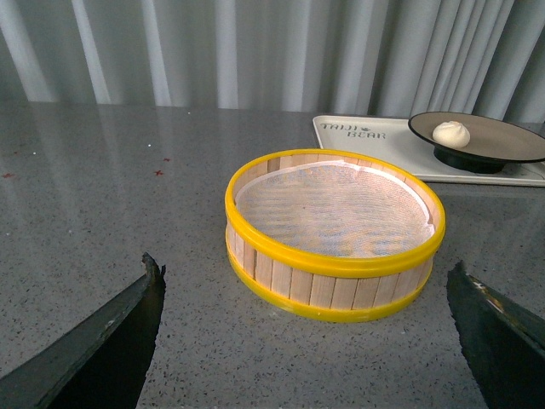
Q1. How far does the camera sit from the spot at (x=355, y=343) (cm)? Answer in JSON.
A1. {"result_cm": 27.3}

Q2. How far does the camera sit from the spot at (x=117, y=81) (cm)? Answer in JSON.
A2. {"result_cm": 76.0}

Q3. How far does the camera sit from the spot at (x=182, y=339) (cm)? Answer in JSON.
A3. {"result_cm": 26.9}

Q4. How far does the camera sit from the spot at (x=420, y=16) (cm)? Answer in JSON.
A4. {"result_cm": 67.0}

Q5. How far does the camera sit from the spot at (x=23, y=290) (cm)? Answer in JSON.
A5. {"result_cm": 30.3}

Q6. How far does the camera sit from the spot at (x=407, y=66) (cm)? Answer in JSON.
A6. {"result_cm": 73.0}

